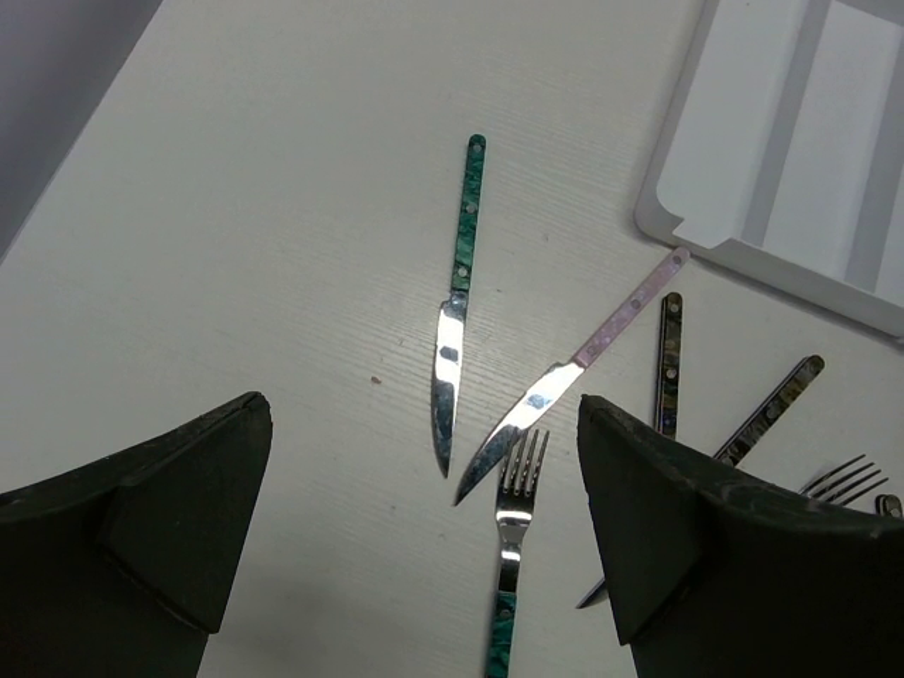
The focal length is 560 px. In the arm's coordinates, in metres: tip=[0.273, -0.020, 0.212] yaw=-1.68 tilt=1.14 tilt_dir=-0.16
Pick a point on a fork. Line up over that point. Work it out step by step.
Fork: at (519, 476)
Going straight down, the gripper lands at: (395, 450)
Error right in the picture: about 0.078 m
Error up in the picture: about -0.016 m
Picture right, in the arm's axes = (cos(yaw), sin(yaw)) = (cos(-1.68), sin(-1.68)) = (-0.109, -0.994)
Picture up, in the arm's axes = (-sin(yaw), cos(yaw)) = (0.994, -0.109)
Move = error right * picture right + error up * picture up = 0.078 * (-0.109, -0.994) + (-0.016) * (0.994, -0.109) = (-0.024, -0.076) m
Target = tip + move = (0.273, -0.020) + (-0.024, -0.076) = (0.249, -0.096) m
Distance to move = sqrt((-0.024)^2 + (-0.076)^2) = 0.080 m
Lined up before the move (within 0.02 m)? 0.080 >= 0.02, so no
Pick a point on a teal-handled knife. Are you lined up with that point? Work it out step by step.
Teal-handled knife: at (454, 311)
Going straight down, the gripper lands at: (395, 450)
Error right in the picture: about 0.036 m
Error up in the picture: about 0.091 m
Picture right, in the arm's axes = (cos(yaw), sin(yaw)) = (cos(-1.68), sin(-1.68)) = (-0.109, -0.994)
Picture up, in the arm's axes = (-sin(yaw), cos(yaw)) = (0.994, -0.109)
Move = error right * picture right + error up * picture up = 0.036 * (-0.109, -0.994) + 0.091 * (0.994, -0.109) = (0.087, -0.046) m
Target = tip + move = (0.273, -0.020) + (0.087, -0.046) = (0.360, -0.066) m
Distance to move = sqrt(0.087^2 + (-0.046)^2) = 0.098 m
Lined up (within 0.02 m)? 0.098 >= 0.02, so no
